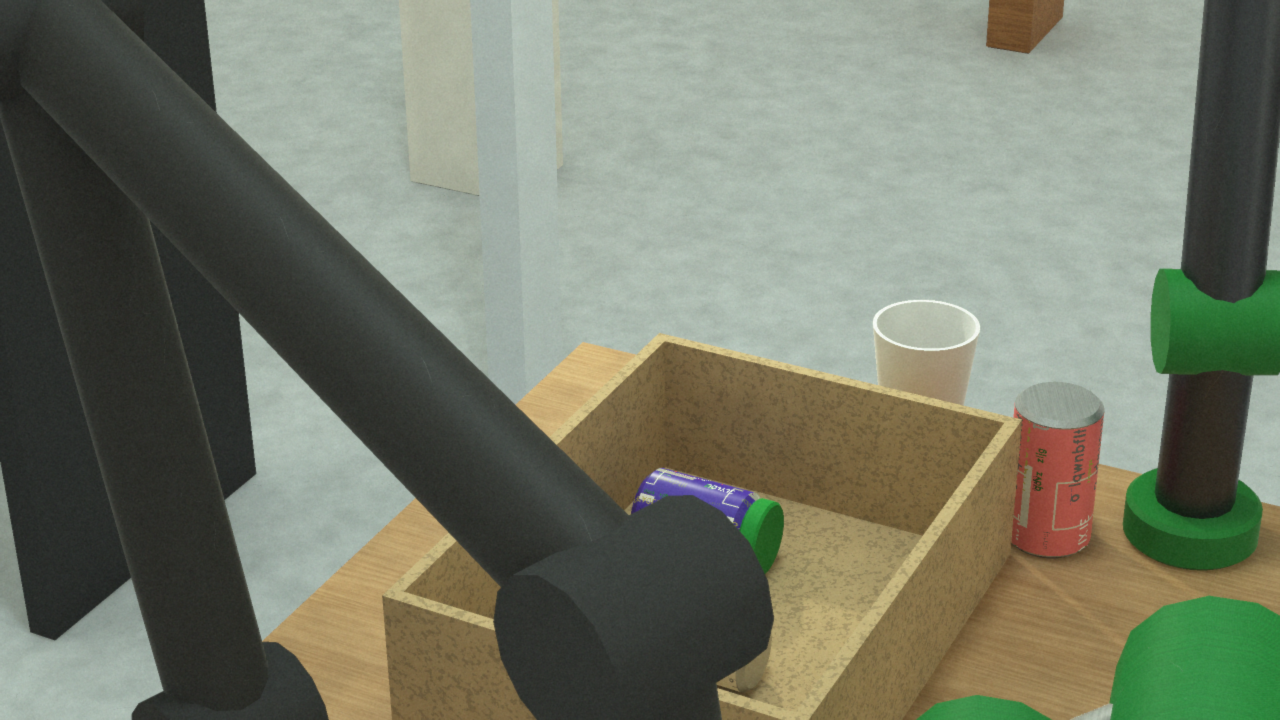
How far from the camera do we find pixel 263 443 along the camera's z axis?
353.9 cm

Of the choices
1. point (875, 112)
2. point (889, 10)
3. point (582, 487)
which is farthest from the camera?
point (889, 10)

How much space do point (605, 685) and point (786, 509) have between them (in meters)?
0.858

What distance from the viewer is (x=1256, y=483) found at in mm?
3411

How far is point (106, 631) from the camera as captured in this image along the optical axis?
3103mm

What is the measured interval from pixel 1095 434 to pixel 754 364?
264mm

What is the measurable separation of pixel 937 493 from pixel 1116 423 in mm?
1956

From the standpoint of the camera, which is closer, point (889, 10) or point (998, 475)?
point (998, 475)

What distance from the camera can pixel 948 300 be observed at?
12.942 feet

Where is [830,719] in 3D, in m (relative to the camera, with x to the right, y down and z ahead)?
(0.118, 0.222, 1.374)

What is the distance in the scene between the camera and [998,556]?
1666 millimetres

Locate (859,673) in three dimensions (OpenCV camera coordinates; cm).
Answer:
(13.9, 19.9, 140.8)

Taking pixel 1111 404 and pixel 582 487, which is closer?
pixel 582 487

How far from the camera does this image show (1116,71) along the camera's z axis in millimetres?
4876

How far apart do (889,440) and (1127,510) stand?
192mm

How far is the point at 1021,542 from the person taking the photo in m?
1.692

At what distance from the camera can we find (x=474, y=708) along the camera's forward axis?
1.457m
